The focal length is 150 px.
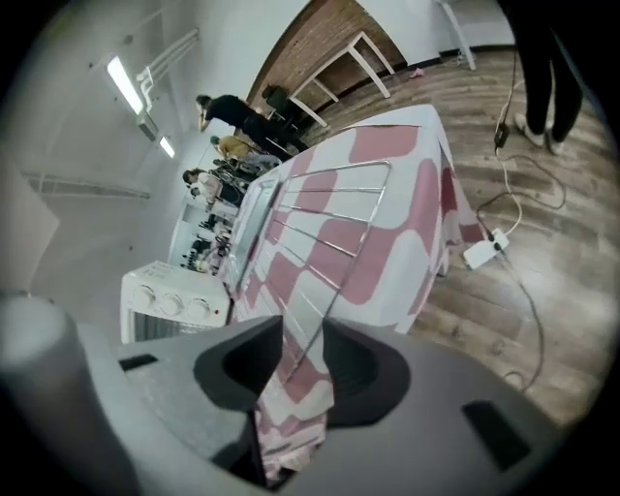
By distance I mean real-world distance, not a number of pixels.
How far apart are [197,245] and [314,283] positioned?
3.635 m

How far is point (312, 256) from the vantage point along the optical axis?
0.556ft

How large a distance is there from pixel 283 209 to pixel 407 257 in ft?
0.765

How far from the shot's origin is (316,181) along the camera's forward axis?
0.206 metres

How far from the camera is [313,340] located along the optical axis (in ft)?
0.429

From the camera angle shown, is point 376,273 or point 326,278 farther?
point 326,278

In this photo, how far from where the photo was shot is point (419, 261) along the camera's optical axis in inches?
3.32

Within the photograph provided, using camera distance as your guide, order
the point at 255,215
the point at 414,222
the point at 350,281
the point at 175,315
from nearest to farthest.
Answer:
the point at 414,222, the point at 350,281, the point at 175,315, the point at 255,215

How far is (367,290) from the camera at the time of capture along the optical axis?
0.341 ft

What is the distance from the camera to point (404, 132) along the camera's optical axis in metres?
0.103

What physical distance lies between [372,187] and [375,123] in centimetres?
10.0

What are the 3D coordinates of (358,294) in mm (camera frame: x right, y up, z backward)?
(45, -38, -109)

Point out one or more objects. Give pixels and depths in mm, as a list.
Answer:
- rack (325,228): 164 mm

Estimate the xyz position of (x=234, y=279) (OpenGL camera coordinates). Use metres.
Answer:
(-0.203, -0.096, -0.412)

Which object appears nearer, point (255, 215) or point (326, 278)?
point (326, 278)

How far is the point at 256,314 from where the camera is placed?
248 mm

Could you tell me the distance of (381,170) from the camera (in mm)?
118

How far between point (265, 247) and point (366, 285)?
0.752 ft
